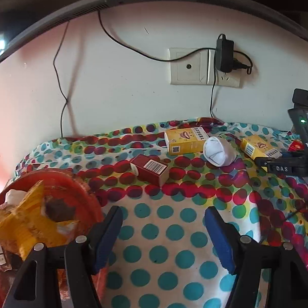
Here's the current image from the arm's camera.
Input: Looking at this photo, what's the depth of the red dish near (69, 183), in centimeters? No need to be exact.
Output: approx. 24 centimeters
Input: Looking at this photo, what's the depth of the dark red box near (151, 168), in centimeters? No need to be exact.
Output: approx. 25 centimeters
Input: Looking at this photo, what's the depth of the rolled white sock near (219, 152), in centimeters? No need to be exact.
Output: approx. 27 centimeters
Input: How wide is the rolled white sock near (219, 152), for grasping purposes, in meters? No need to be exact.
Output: approx. 0.06 meters
